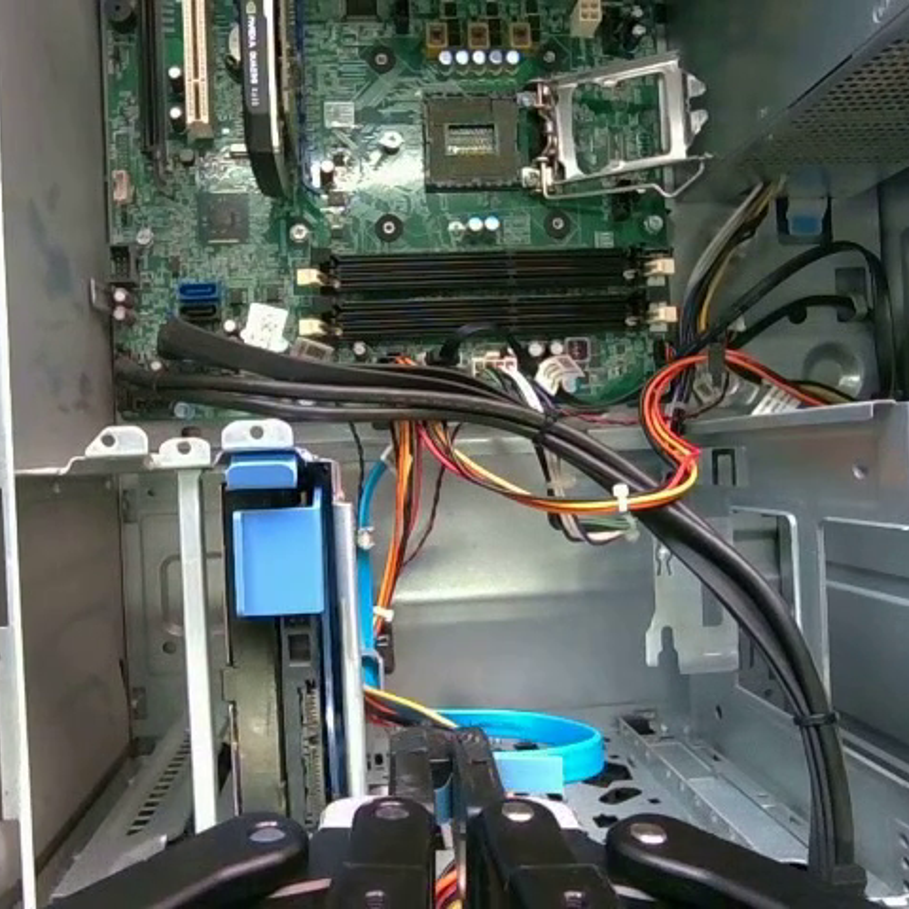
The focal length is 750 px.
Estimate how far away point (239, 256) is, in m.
0.323
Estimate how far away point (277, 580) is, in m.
0.184
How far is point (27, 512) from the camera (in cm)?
23.6
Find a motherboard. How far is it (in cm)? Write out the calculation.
Location: (326, 161)
Edges: (109, 199), (666, 203)
Size in pixels = √((666 − 109)² + (203 − 199)²) = 557 px
True size ≈ 24.4 cm
Distance from the camera = focal length × true size / size in pixels = 750 × 24.4 / 557 = 32.9 cm
